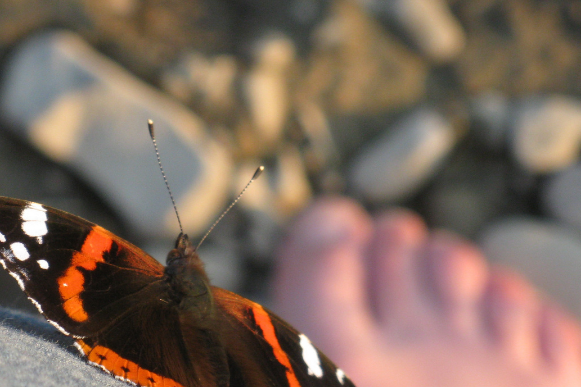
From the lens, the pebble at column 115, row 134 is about 287 millimeters away.
